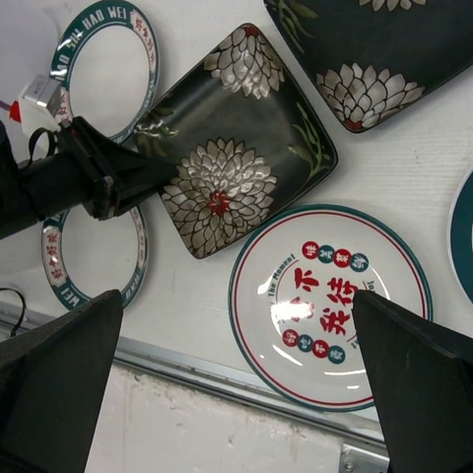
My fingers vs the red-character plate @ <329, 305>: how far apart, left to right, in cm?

9.1 cm right.

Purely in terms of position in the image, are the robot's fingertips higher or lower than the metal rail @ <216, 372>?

Higher.

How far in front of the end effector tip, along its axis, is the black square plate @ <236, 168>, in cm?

25.2 cm.

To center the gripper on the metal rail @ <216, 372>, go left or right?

Left.

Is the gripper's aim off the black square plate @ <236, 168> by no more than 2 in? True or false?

False.

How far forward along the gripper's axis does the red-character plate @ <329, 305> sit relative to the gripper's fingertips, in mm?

123 mm.

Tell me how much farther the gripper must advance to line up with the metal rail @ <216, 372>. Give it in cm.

10.2 cm.

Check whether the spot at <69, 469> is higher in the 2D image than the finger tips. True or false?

False.

